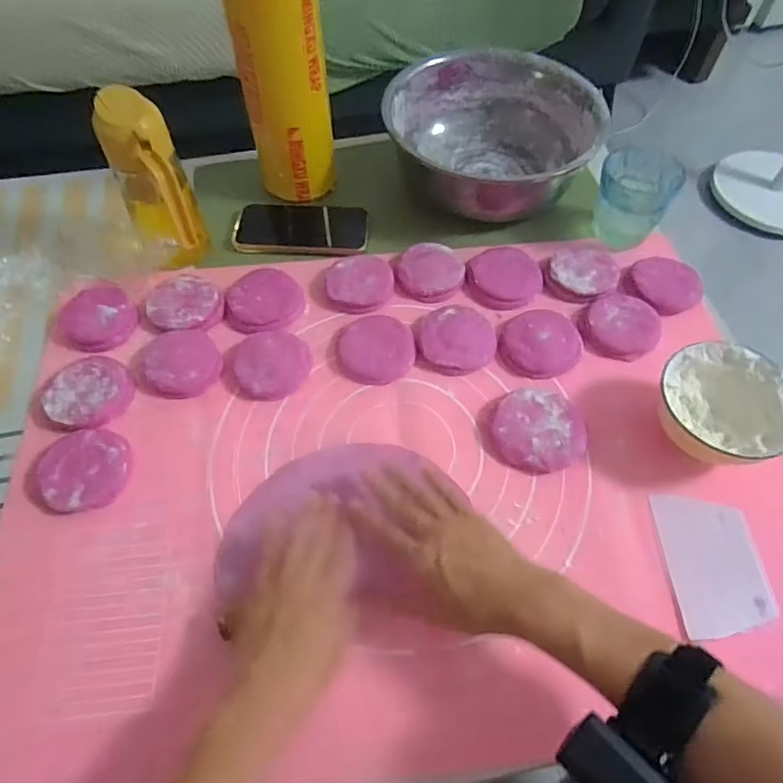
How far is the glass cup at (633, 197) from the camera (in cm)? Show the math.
Opposite edges: (628, 145), (628, 249)
Actual size: about 12.0 cm
Size in pixels = 249 - 145 = 104 px
Focal length: about 560 px
Distance from the camera = focal length * actual size / size in pixels = 560 * 12.0 / 104 = 64.6 cm
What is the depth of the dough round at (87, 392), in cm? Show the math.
Opposite edges: (40, 393), (134, 393)
Actual size: about 9.2 cm
Size in pixels = 134 - 40 = 94 px
Distance from the camera = focal length * actual size / size in pixels = 560 * 9.2 / 94 = 54.8 cm
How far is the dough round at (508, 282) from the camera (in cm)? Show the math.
Opposite edges: (465, 278), (542, 278)
Actual size: about 8.6 cm
Size in pixels = 542 - 465 = 77 px
Distance from the camera = focal length * actual size / size in pixels = 560 * 8.6 / 77 = 62.5 cm
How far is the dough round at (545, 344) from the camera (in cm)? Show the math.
Opposite edges: (497, 346), (583, 346)
Actual size: about 8.9 cm
Size in pixels = 583 - 497 = 86 px
Distance from the camera = focal length * actual size / size in pixels = 560 * 8.9 / 86 = 58.0 cm
